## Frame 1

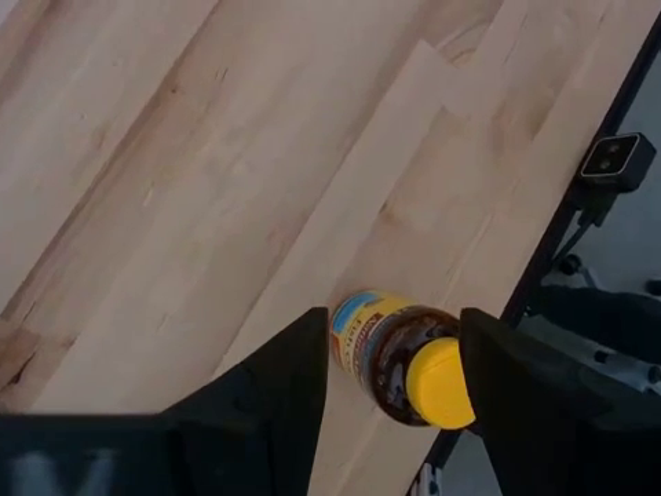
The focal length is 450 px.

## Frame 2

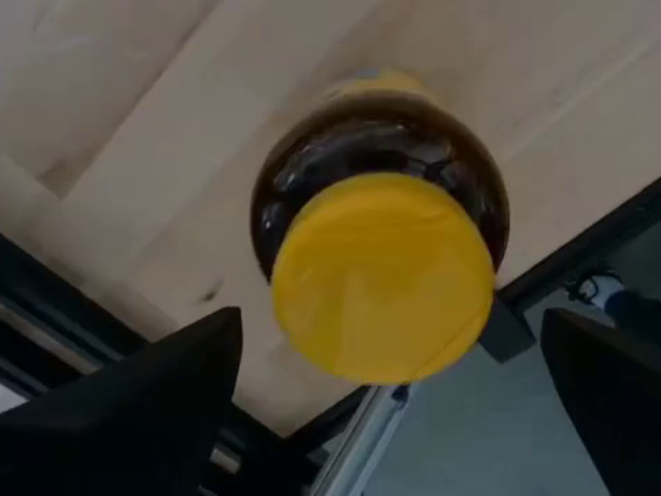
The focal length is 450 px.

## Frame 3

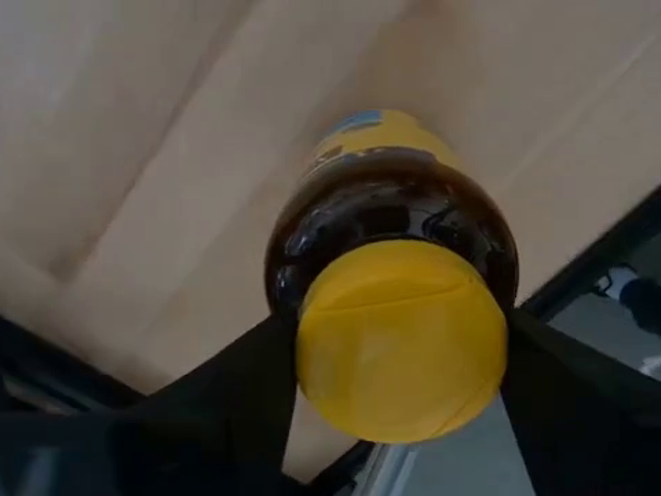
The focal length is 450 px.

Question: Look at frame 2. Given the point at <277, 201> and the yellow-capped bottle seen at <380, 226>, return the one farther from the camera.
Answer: The point at <277, 201>

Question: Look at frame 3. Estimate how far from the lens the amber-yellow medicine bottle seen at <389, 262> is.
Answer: 9.0 centimetres

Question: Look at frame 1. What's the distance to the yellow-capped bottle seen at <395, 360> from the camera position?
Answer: 25.4 centimetres

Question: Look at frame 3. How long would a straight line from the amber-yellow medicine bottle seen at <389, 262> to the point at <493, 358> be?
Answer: 3.0 centimetres

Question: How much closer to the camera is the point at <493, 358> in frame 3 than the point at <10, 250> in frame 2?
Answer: 16.4 centimetres

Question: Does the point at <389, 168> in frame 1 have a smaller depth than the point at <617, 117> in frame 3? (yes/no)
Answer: No

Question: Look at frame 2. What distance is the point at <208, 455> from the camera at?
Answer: 9.0 centimetres

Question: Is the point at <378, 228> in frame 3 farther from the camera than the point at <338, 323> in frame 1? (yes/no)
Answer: No

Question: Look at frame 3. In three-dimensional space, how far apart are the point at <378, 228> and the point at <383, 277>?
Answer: 2.4 centimetres

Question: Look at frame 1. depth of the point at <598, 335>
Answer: 103.0 centimetres

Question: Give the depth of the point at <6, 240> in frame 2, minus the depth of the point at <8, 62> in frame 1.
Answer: -4.0 centimetres

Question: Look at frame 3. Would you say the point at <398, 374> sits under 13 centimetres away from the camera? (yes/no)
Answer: Yes

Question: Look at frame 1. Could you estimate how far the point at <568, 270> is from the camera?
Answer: 139.4 centimetres

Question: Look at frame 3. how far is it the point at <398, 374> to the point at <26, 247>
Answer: 23.6 centimetres

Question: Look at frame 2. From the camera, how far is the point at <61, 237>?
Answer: 25.4 centimetres

